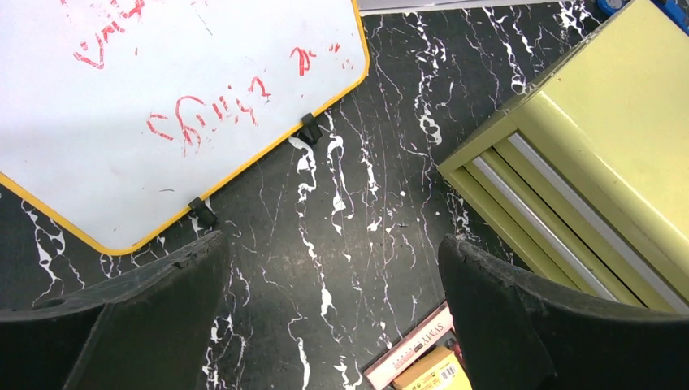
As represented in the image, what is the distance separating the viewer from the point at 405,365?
1.196ft

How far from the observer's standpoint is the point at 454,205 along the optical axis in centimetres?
43.5

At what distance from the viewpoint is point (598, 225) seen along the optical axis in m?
0.309

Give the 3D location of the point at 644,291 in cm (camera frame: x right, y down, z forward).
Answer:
(28.8, 8.7, 32.5)

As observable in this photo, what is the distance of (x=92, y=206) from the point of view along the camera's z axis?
30.0 centimetres

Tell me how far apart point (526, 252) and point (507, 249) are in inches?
0.87

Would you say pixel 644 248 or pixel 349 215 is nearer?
pixel 644 248

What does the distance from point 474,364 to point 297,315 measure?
286 millimetres

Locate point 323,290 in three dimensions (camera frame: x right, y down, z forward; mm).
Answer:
(-16, 101, 384)

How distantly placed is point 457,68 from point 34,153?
47.8 centimetres

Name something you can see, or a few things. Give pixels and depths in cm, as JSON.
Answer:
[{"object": "pink case", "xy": [411, 349], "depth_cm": 36.9}]

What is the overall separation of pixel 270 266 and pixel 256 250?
23 millimetres

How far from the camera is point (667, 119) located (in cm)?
27.5

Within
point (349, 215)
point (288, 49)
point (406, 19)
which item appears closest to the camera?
point (288, 49)

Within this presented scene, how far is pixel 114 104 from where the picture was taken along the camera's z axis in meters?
0.278

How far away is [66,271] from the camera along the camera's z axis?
34.6cm

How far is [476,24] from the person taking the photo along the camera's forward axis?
0.512 meters

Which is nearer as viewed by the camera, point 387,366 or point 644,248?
point 644,248
